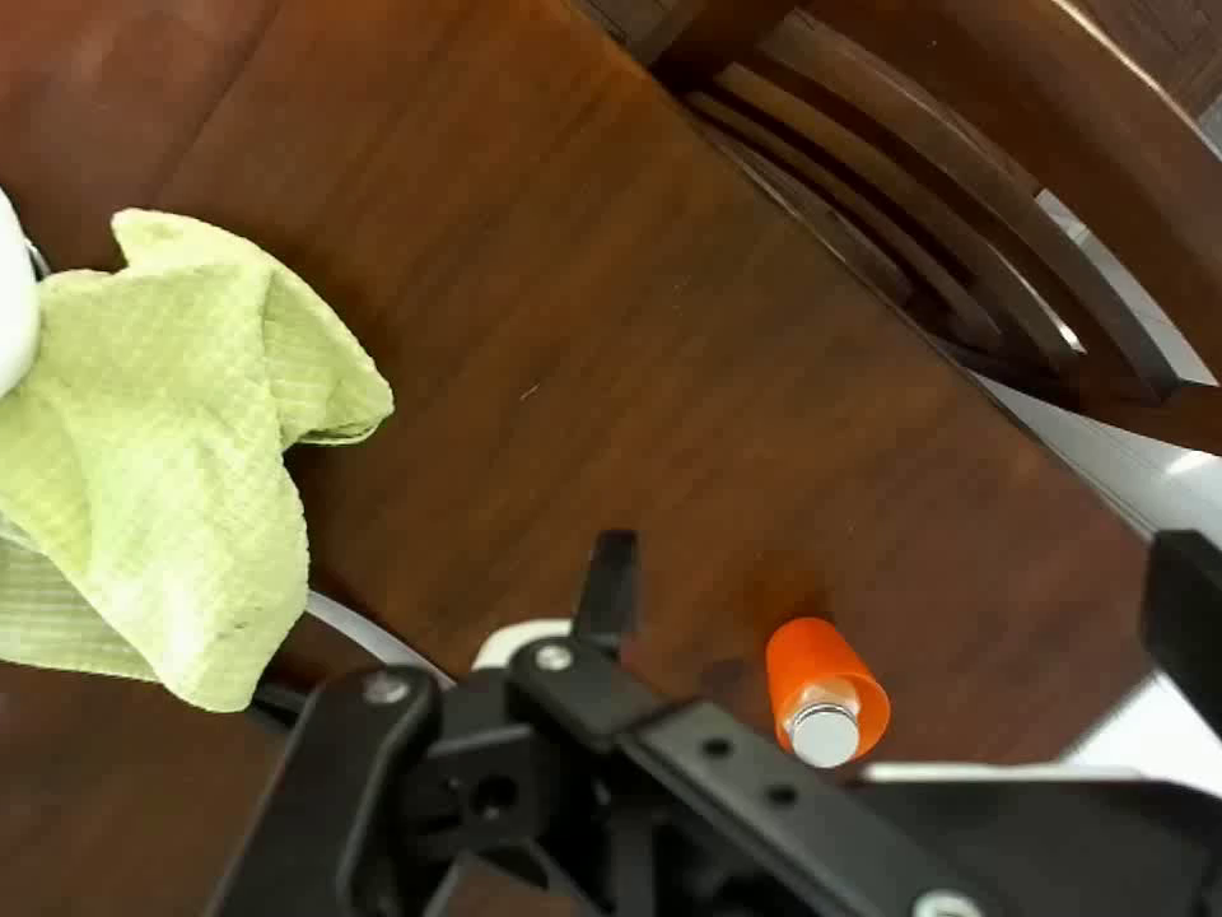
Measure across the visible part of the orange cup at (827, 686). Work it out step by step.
True size: about 7.2 cm
Opposite edges: (776, 726), (861, 661)
Size in the image = sqrt((861 - 776)^2 + (726 - 661)^2) = 107 px
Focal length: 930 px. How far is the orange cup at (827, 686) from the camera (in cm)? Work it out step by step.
Distance from the camera = focal length * true size / size in the image = 930 * 7.2 / 107 = 62.6 cm
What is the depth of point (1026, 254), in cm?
53.8
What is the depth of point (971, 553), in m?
0.68
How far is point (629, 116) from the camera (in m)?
0.52
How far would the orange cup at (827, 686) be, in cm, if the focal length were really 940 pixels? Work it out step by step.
Distance from the camera = focal length * true size / size in the image = 940 * 7.2 / 107 = 63.3 cm
